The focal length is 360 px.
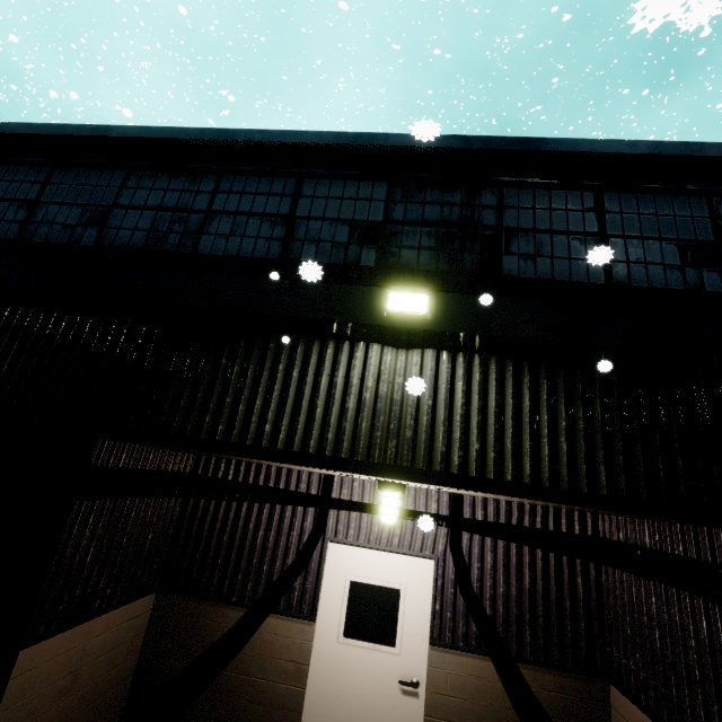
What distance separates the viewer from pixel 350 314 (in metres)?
4.11

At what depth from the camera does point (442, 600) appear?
15.8ft

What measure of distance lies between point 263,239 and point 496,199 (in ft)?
10.1

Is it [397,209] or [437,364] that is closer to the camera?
[437,364]

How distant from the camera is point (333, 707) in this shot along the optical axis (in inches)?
179

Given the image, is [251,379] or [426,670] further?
[426,670]

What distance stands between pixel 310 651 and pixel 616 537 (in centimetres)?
420

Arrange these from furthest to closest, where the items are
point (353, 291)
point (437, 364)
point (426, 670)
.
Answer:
point (426, 670) → point (353, 291) → point (437, 364)

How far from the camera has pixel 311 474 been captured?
5.49 metres

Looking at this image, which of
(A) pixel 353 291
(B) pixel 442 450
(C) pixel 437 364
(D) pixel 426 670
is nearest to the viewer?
(B) pixel 442 450

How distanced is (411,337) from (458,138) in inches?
110

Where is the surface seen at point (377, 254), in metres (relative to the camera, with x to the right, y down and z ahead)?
(0.20, -1.33, 4.52)

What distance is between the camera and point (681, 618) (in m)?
3.44

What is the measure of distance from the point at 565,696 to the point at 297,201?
7104 millimetres

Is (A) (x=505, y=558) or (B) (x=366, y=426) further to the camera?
(A) (x=505, y=558)

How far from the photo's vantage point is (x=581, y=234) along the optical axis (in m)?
4.38

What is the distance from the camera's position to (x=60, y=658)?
3674 millimetres

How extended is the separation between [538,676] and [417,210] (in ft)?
19.8

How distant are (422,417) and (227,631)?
13.5 feet

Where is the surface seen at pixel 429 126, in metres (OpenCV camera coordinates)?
(0.42, -1.44, 2.22)

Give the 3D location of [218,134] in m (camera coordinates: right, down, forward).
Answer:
(-2.00, -3.16, 5.05)

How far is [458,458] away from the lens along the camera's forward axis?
349cm

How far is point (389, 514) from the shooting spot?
12.8 ft
